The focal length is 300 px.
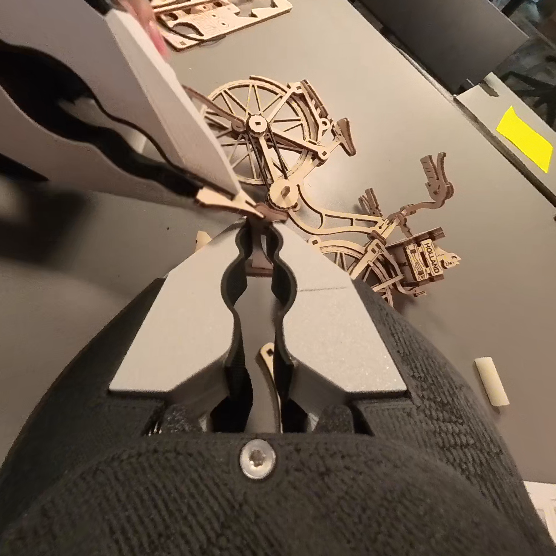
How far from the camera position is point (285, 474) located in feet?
0.171

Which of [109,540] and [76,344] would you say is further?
[76,344]

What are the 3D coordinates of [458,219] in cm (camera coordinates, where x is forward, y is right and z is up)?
(26.8, 15.4, 5.3)

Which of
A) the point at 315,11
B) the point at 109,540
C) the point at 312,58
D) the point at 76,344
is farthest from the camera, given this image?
the point at 315,11

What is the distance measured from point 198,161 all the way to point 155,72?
0.029m

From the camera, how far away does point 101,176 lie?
0.103 metres

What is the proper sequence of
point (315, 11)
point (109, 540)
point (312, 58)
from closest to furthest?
point (109, 540) → point (312, 58) → point (315, 11)

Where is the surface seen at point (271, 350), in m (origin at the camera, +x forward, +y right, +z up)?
(0.160, -0.005, -0.035)

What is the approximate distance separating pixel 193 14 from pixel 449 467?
320 millimetres

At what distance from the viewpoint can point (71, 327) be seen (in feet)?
0.421

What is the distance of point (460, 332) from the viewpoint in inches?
8.63

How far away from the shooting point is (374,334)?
81 millimetres

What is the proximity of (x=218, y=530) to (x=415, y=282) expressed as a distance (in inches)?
6.21

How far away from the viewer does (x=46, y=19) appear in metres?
0.073

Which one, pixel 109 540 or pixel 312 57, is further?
pixel 312 57

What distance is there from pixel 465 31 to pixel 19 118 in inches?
20.91

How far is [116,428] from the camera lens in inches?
2.35

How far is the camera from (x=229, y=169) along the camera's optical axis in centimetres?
11.0

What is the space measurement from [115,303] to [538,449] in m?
0.261

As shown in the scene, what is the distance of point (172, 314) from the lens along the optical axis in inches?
3.28

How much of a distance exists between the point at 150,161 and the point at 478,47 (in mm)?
498

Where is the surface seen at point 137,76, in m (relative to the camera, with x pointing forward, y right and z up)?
(0.082, -0.043, 0.061)

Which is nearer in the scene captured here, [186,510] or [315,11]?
[186,510]
